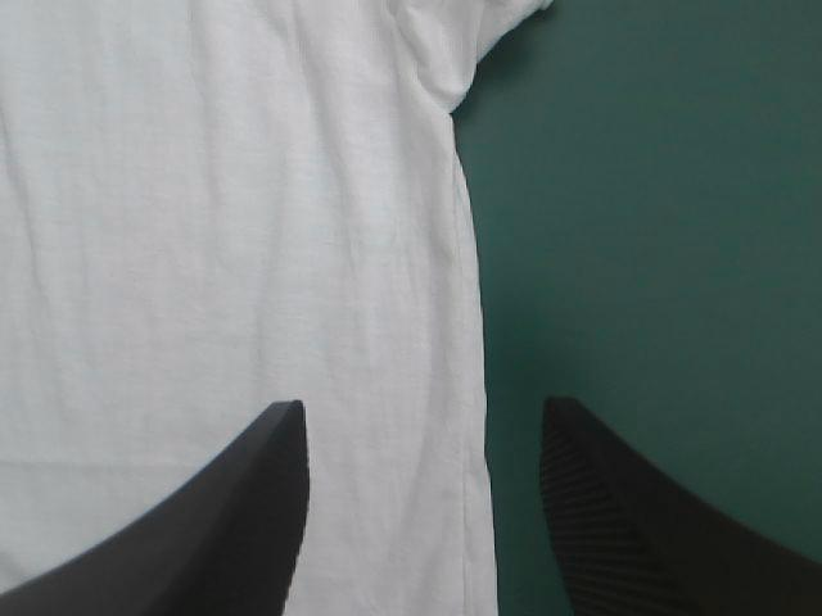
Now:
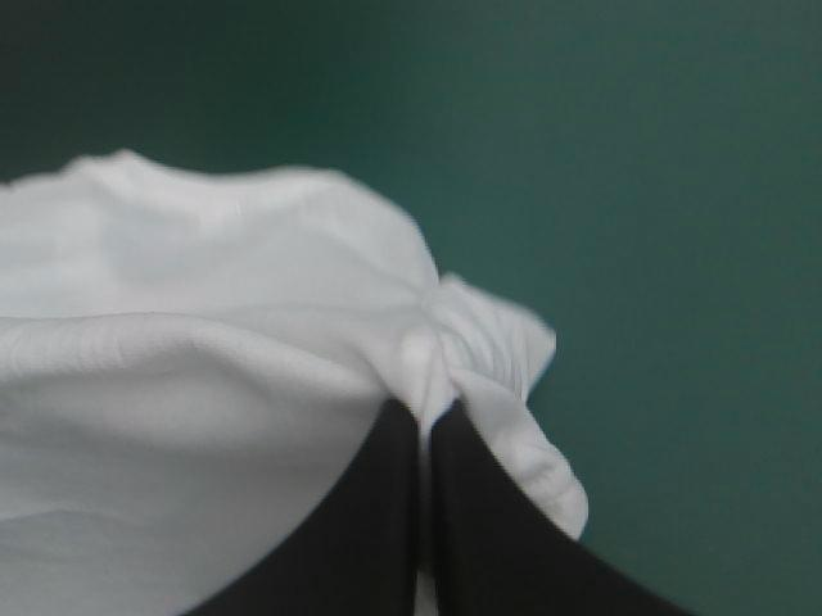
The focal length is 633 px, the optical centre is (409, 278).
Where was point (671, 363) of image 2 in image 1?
[630, 50]
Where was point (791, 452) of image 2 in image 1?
[770, 130]
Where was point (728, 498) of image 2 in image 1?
[698, 192]
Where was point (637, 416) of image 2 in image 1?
[593, 117]
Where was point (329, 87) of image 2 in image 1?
out of view
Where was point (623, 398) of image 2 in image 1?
[576, 99]
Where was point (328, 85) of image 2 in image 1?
out of view
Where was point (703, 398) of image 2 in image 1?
[668, 84]
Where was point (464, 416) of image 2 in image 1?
on the gripper
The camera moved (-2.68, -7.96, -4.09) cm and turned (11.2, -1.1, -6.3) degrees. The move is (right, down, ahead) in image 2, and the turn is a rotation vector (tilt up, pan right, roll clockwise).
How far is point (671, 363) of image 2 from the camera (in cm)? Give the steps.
Match in image 1: (630, 50)
Lens distortion: small
With the camera's turn undone = (630, 50) rotated by (-11.2, 1.1, 6.3) degrees = (650, 206)
Disparity in y = 206 - 363 = -157 px
Pixels from centre = 206 - 278 = -72 px
Depth = (focal length * move down - pixels from centre * move ahead) / disparity = (633 * (-7.96) - (-72) * (-4.09)) / (-157) = (-5038.68 - 294.48) / (-157) = -5333.16 / (-157) = 34.0 cm
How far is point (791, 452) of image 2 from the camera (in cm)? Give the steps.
Match in image 1: (770, 130)
Lens distortion: small
With the camera's turn undone = (770, 130) rotated by (-11.2, 1.1, 6.3) degrees = (786, 296)
Disparity in y = 296 - 452 = -156 px
Pixels from centre = 296 - 278 = 18 px
Depth = (focal length * move down - pixels from centre * move ahead) / disparity = (633 * (-7.96) - 18 * (-4.09)) / (-156) = (-5038.68 - (-73.62)) / (-156) = -4965.06 / (-156) = 31.8 cm
